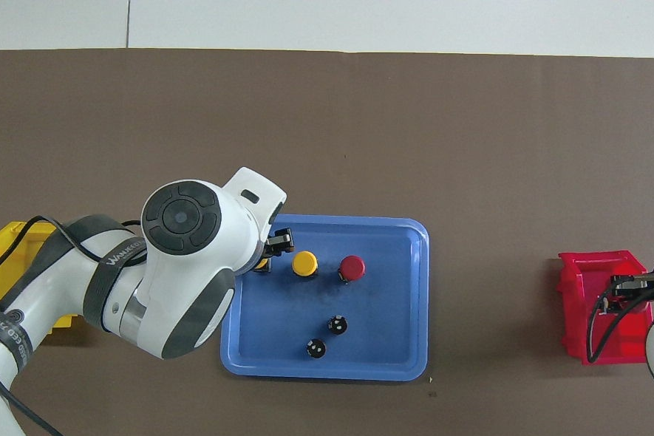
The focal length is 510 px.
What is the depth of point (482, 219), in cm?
87.0
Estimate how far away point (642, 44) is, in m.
0.906
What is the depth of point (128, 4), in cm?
91.5
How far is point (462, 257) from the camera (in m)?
0.854
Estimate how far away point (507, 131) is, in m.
0.884
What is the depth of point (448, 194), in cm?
87.6
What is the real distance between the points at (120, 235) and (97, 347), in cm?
42.0
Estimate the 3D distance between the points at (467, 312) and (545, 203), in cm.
23.4
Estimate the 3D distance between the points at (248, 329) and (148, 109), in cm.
42.5
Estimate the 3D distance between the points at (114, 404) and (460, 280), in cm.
60.4
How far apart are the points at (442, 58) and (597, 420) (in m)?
0.666
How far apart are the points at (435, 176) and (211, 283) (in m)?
0.519
